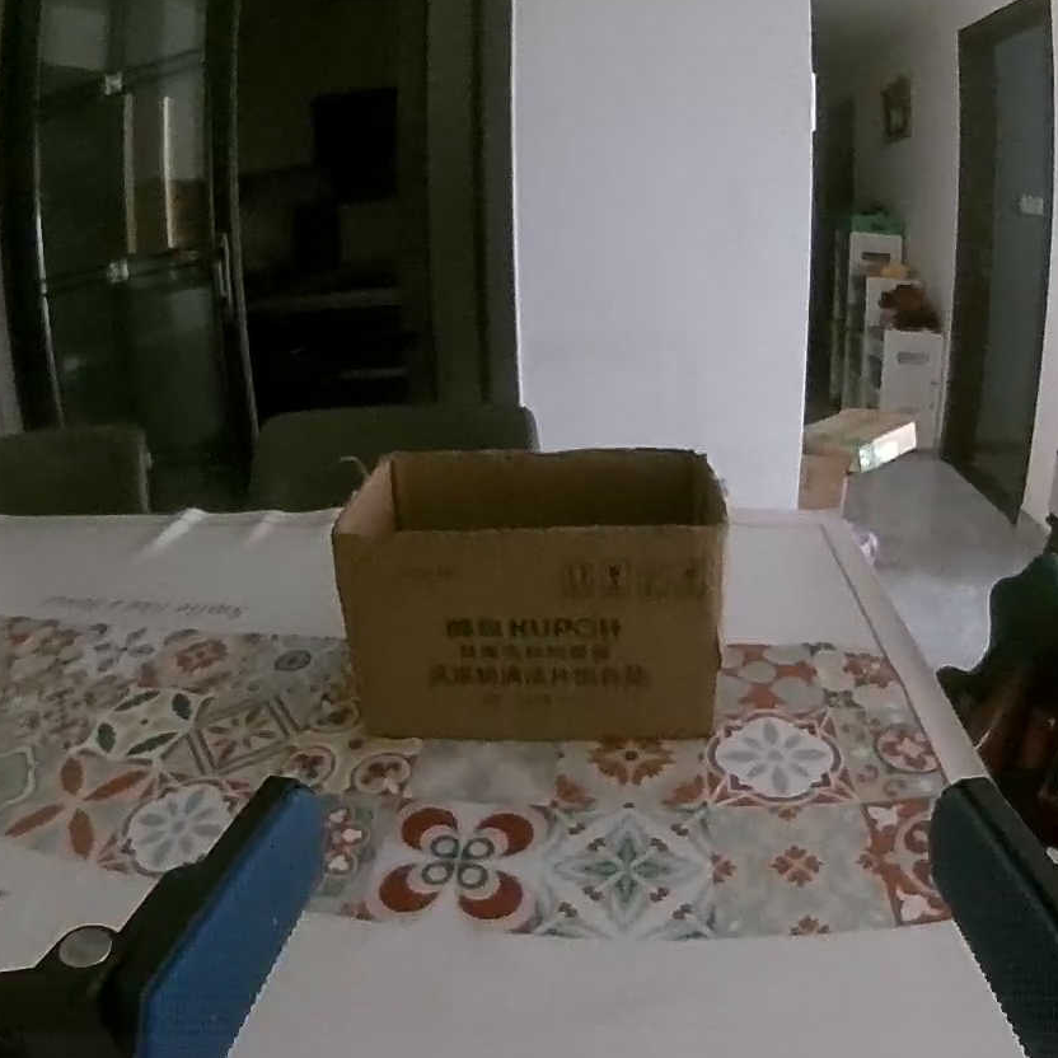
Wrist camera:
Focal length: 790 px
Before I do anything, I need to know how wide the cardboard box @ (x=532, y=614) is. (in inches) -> The cardboard box @ (x=532, y=614) is approximately 9.0in in width.
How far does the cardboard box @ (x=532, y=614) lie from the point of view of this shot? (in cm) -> The cardboard box @ (x=532, y=614) sits 45.4cm from the camera.
